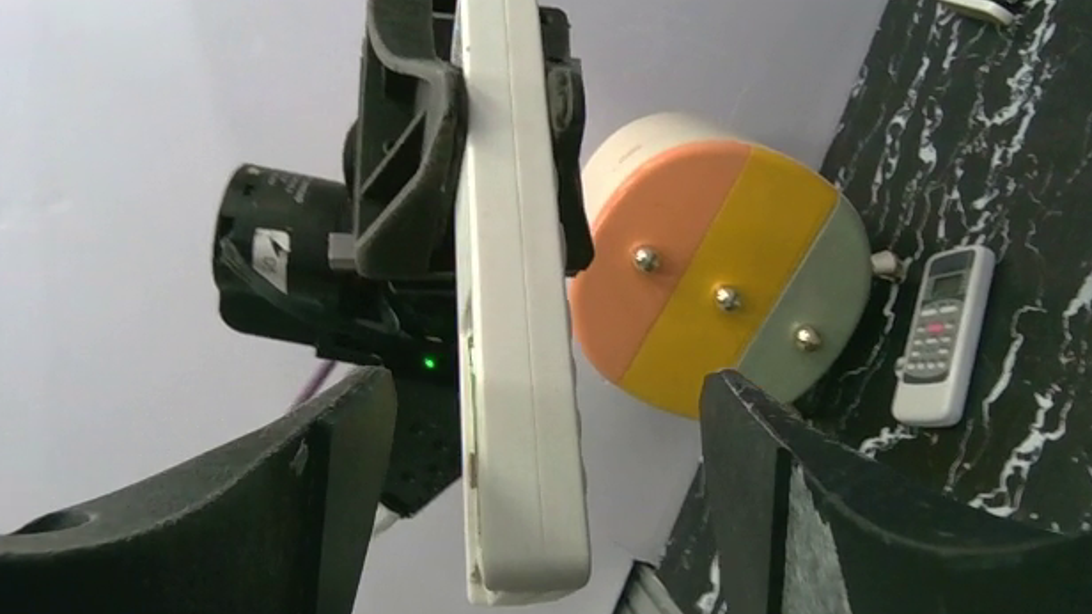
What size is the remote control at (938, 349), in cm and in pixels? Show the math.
True size ≈ 13.5 cm
Edge pixels: (923, 426), (960, 248)
Size in the image = √((960 - 923)² + (426 - 248)²) = 182 px
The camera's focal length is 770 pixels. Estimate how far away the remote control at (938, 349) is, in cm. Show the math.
Depth = focal length × true size / size in the image = 770 × 13.5 / 182 = 57.1 cm
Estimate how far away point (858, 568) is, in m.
0.07
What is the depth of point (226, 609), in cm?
8.0
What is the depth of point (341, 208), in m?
0.32
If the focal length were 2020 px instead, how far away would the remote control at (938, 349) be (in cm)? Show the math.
Depth = focal length × true size / size in the image = 2020 × 13.5 / 182 = 149.8 cm
